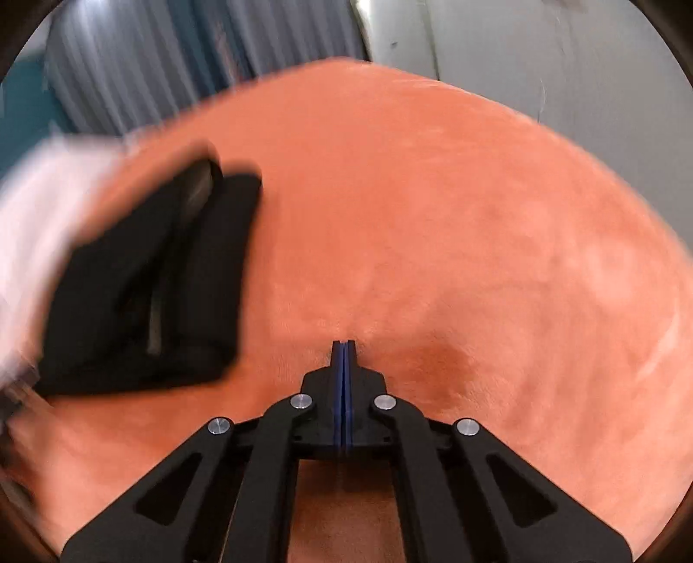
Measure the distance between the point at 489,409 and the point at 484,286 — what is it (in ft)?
0.188

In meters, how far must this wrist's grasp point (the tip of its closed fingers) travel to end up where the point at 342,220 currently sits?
0.085

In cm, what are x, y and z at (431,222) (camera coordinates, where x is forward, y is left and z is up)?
(14.8, -4.9, 3.6)

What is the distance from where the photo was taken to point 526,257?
118 mm

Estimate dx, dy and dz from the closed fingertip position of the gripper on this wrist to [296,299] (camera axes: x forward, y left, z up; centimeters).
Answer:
(0.5, 2.6, 2.9)

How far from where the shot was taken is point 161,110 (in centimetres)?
130.4

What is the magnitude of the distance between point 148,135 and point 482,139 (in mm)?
2284

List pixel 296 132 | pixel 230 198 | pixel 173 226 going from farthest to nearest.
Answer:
pixel 296 132, pixel 230 198, pixel 173 226

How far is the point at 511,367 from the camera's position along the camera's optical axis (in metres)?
0.089

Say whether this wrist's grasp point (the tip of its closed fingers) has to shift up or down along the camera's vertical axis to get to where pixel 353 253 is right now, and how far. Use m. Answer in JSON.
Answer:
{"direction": "up", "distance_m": 0.053}

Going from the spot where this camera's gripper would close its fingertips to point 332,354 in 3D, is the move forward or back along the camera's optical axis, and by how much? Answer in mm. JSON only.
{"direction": "back", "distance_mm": 25}

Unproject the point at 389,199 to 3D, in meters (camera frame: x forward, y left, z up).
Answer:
(0.170, -0.028, 0.055)

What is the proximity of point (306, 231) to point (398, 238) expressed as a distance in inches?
2.30

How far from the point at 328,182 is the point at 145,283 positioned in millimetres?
150

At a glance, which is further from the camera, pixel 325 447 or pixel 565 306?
pixel 565 306

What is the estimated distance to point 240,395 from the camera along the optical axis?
0.353ft

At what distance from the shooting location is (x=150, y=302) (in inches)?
4.66

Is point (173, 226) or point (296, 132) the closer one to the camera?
point (173, 226)

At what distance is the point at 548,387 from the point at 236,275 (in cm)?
16.6

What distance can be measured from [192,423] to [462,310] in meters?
0.138

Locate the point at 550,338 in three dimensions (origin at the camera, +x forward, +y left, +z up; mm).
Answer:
(90, -87, -24)

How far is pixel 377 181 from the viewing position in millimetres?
187

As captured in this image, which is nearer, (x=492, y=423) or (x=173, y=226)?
(x=492, y=423)

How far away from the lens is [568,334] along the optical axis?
3.47 inches

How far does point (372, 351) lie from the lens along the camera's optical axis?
109 mm

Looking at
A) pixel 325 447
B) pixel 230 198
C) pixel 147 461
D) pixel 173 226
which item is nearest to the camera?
pixel 325 447

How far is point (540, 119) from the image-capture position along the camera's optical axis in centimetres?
80.6
